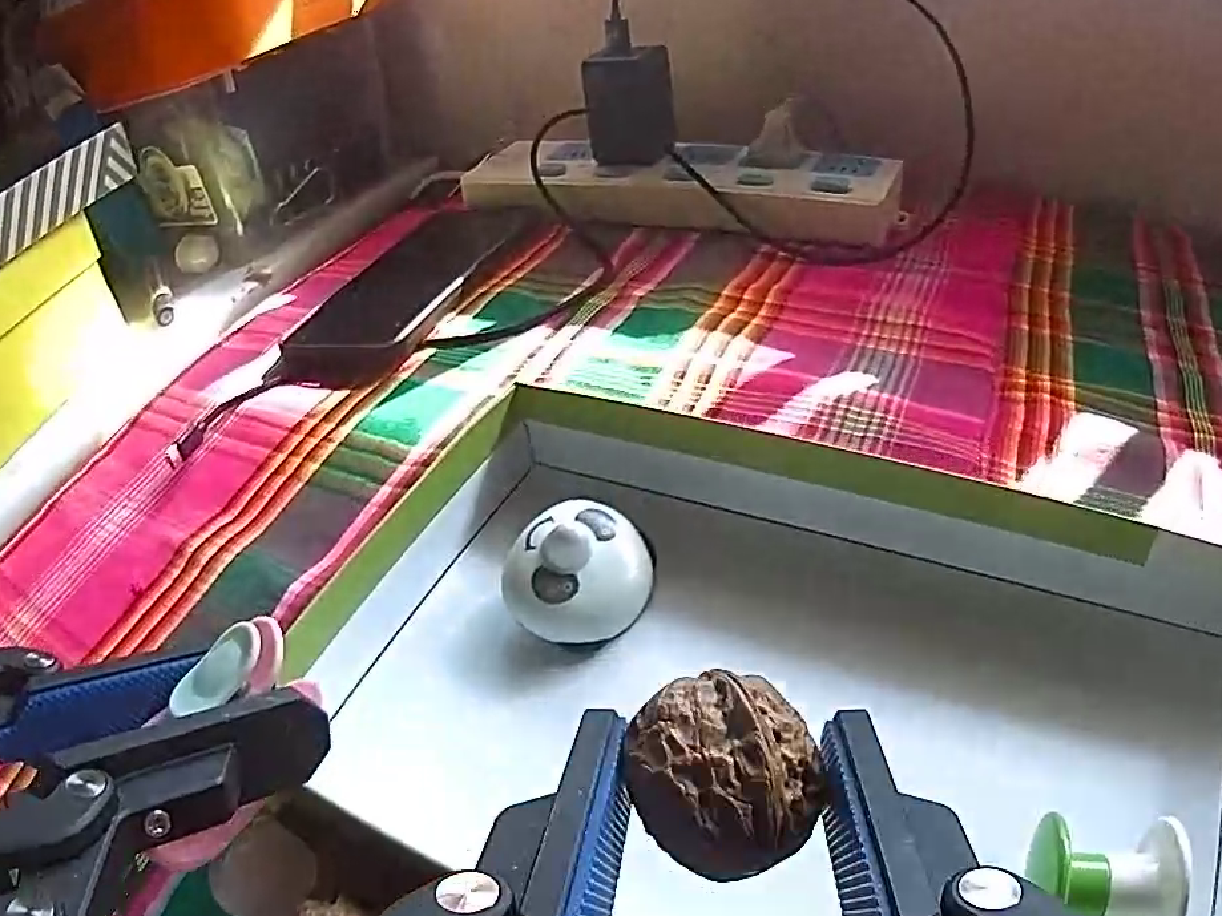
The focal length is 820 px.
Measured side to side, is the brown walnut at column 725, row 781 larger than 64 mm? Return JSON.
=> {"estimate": false}
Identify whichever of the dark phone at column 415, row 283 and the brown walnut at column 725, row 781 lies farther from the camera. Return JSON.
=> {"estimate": "dark phone"}
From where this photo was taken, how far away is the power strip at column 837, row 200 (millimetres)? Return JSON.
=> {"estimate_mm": 382}
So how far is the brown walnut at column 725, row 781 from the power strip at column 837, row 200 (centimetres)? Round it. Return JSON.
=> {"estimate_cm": 35}
